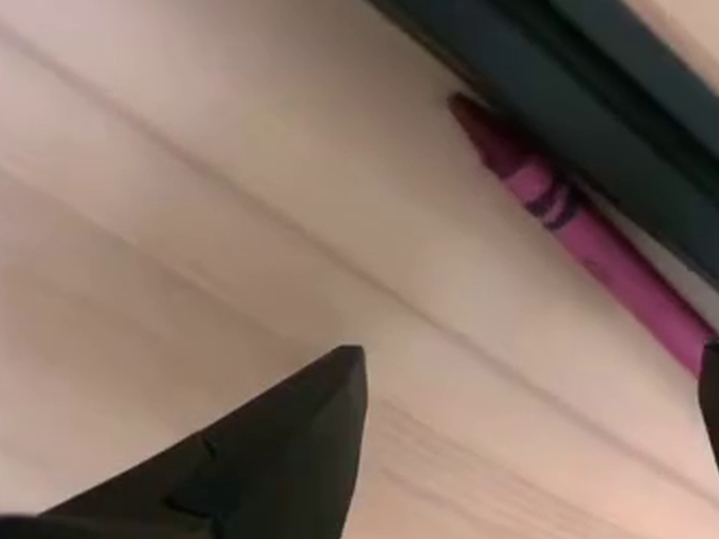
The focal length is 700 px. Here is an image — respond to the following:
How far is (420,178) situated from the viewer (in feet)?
0.371

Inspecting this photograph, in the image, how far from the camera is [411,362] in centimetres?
12.3

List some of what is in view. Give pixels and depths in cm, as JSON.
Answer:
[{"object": "dark rail", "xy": [503, 20], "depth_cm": 8.9}]

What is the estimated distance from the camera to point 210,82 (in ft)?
0.352

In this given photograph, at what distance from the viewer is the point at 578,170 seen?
104mm

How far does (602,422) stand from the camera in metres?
0.129

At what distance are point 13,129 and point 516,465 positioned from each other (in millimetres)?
100

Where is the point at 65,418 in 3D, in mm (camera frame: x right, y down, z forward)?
(-46, 24, 122)

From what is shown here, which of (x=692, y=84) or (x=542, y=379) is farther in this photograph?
(x=542, y=379)

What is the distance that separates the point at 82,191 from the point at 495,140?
0.063 meters

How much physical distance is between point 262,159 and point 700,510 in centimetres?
11.2

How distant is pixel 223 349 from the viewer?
120mm

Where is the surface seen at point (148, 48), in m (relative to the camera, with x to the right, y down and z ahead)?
(-0.030, -0.032, 0.105)

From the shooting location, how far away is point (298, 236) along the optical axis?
0.377 feet

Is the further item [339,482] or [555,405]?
[555,405]

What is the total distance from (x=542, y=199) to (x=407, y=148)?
2.3cm

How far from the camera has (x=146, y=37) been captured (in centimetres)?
10.5
